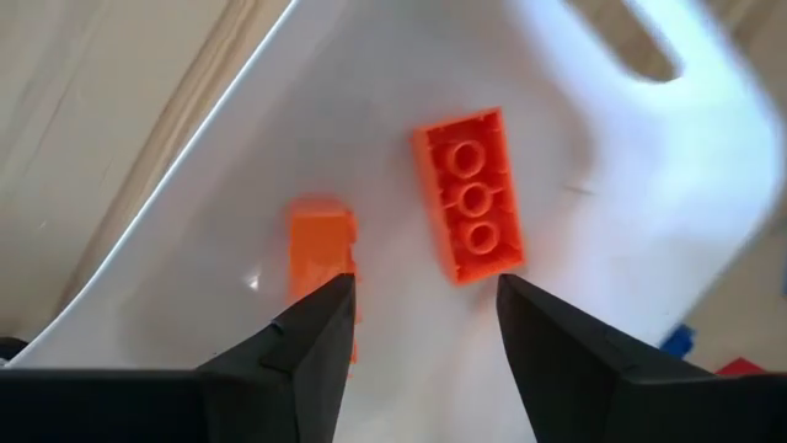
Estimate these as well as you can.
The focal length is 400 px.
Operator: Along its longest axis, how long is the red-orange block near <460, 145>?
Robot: That's around 6.3 cm.
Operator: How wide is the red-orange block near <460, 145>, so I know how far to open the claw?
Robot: Just about 3.4 cm.
